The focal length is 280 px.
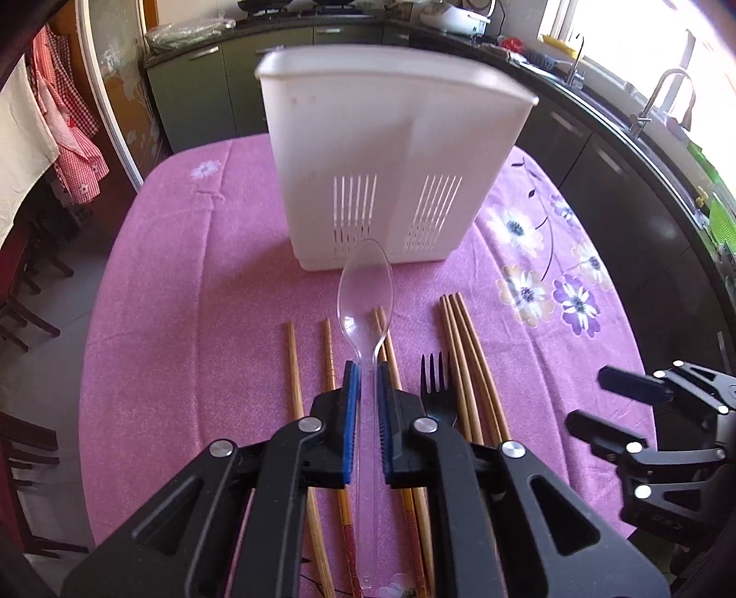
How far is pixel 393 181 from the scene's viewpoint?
0.150 metres

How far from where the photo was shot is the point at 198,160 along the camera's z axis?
30.0 cm

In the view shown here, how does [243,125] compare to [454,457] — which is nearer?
[454,457]

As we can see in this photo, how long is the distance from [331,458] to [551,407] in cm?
20.5

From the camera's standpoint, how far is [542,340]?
213mm

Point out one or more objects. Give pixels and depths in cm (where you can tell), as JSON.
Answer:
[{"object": "sink", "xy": [623, 117]}, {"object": "white slotted utensil holder", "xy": [391, 174], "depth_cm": 14.5}, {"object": "clear plastic spoon", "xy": [366, 285]}]

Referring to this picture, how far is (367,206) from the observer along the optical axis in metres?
0.166

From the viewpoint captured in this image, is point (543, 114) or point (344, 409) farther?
point (543, 114)

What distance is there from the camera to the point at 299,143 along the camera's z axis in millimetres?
118

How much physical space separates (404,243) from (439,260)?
0.162ft

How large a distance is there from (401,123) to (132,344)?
10.18 inches

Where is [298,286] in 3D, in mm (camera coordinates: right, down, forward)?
(-53, -12, 220)

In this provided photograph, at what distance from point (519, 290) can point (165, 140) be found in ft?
5.916

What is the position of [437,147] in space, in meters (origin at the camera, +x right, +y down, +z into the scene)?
(0.038, -0.081, 0.130)

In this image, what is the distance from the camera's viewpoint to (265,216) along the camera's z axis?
0.253m

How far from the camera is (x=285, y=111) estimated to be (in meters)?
0.100

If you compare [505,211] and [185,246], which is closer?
[185,246]

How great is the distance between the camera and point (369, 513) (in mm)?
146
